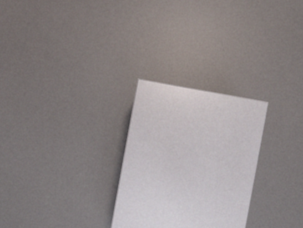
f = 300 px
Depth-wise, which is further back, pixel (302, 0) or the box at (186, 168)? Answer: pixel (302, 0)
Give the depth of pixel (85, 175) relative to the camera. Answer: 278 mm
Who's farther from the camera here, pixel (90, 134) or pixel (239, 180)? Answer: pixel (90, 134)
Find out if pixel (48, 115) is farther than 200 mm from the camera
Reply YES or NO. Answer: YES
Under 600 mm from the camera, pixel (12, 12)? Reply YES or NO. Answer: YES
